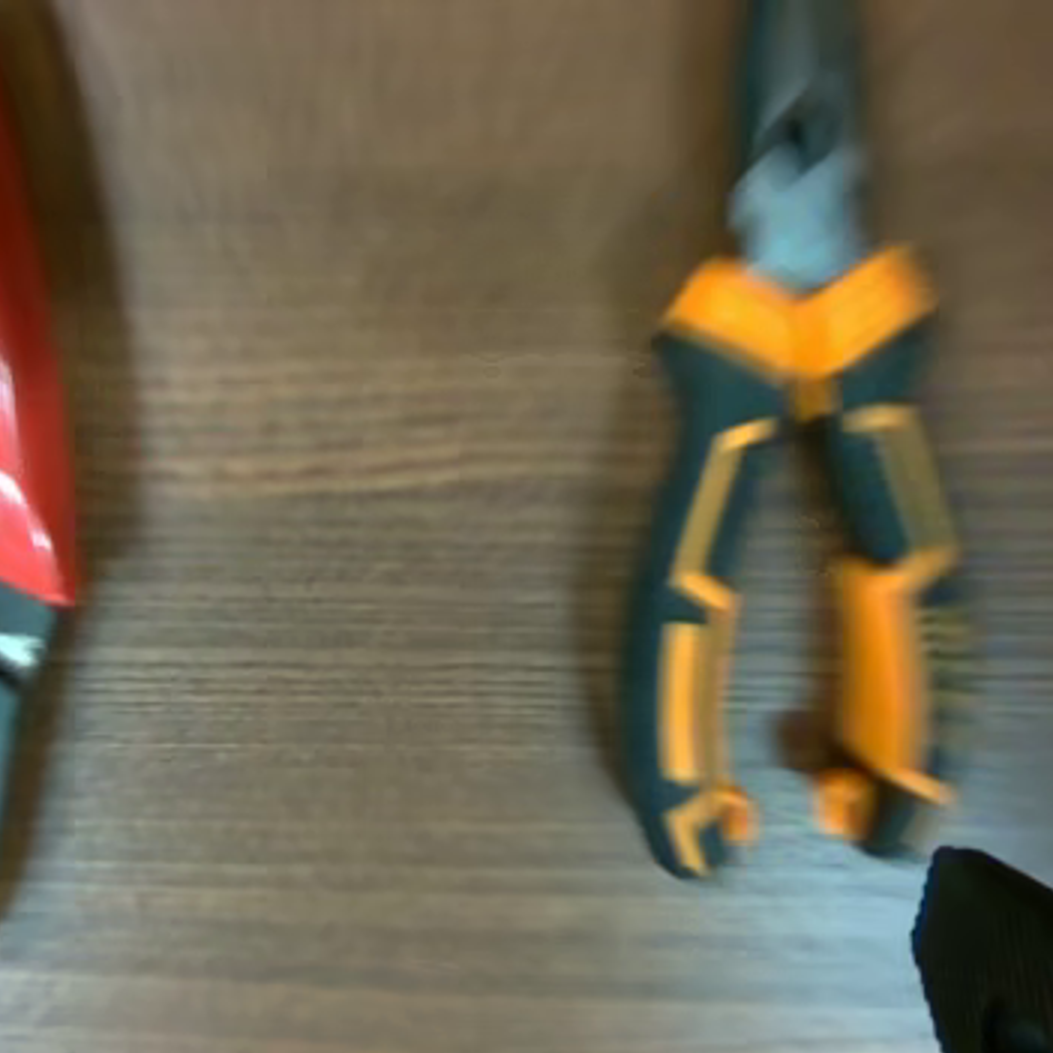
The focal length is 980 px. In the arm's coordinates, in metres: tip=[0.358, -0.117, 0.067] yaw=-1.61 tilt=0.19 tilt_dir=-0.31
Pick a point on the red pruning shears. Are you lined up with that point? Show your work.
Red pruning shears: at (13, 391)
Where the gripper would land: (428, 624)
Offset right in the picture: about -0.064 m
Offset up in the picture: about 0.042 m
Picture right, in the arm's axes = (cos(yaw), sin(yaw)) = (cos(-1.61), sin(-1.61)) = (-0.039, -0.999)
Picture up, in the arm's axes = (-sin(yaw), cos(yaw)) = (0.999, -0.039)
Move = offset right * picture right + offset up * picture up = -0.064 * (-0.039, -0.999) + 0.042 * (0.999, -0.039) = (0.044, 0.062) m
Goal = tip + move = (0.358, -0.117) + (0.044, 0.062) = (0.402, -0.055) m
Distance to move = sqrt(0.044^2 + 0.062^2) = 0.076 m
Lined up (within 0.02 m)? 0.076 >= 0.02, so no
